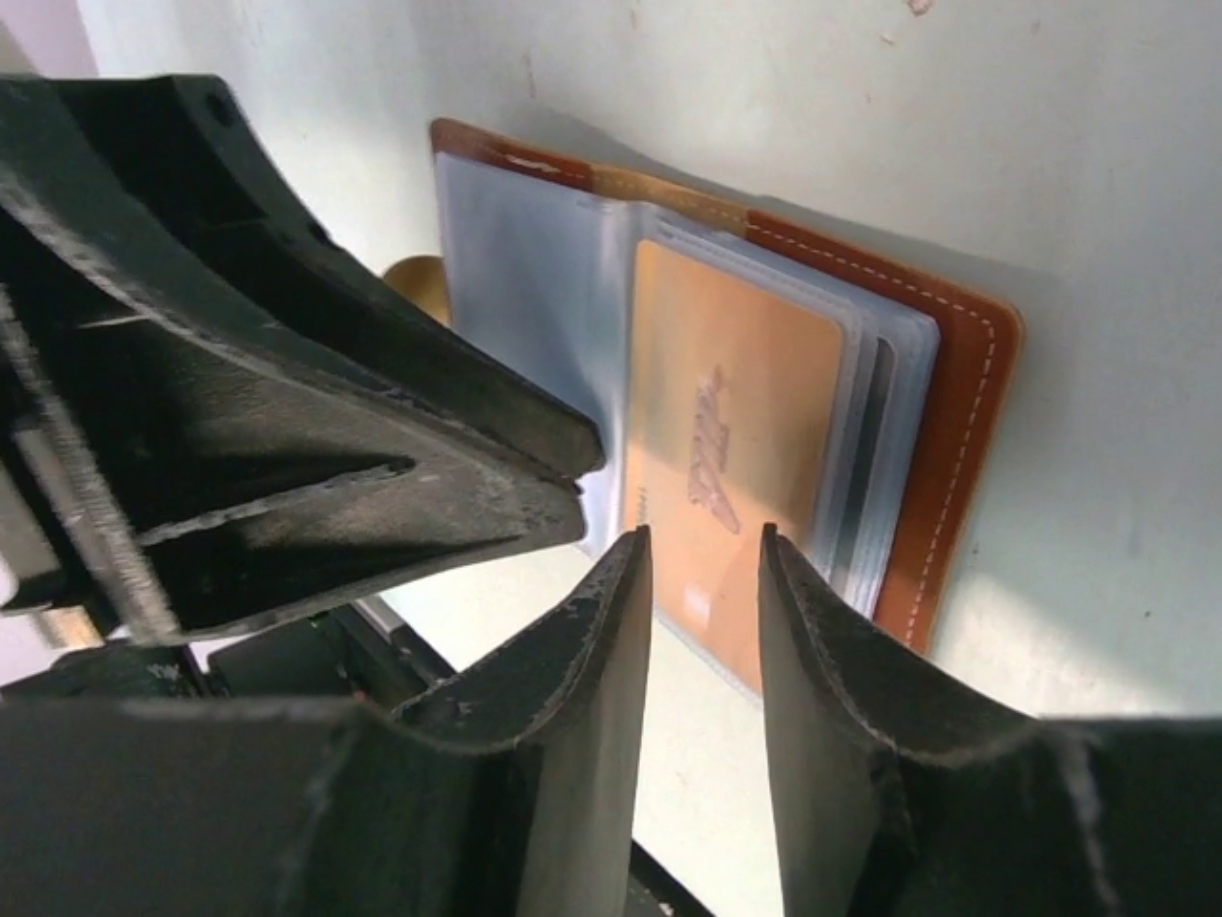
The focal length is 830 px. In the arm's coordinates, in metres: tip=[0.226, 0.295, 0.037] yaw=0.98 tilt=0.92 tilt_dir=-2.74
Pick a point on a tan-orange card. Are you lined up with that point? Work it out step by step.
Tan-orange card: pixel (736, 352)
Where the gripper would land if lowered vertically: (765, 522)
Gap right in the image ≈ -0.008 m
Gap up in the image ≈ 0.032 m
Image right, in the arm's axes = (cos(yaw), sin(yaw)) = (cos(0.98), sin(0.98)) = (0.557, 0.830)
Image up, in the arm's axes = (-sin(yaw), cos(yaw)) = (-0.830, 0.557)
Move = gap right × image right + gap up × image up = -0.008 × (0.557, 0.830) + 0.032 × (-0.830, 0.557) = (-0.031, 0.011) m
Target = tip + move = (0.226, 0.295) + (-0.031, 0.011) = (0.195, 0.306) m
Length of the move = √((-0.031)² + 0.011²) = 0.033 m
Lined up (within 0.02 m)? 0.033 ≥ 0.02, so no
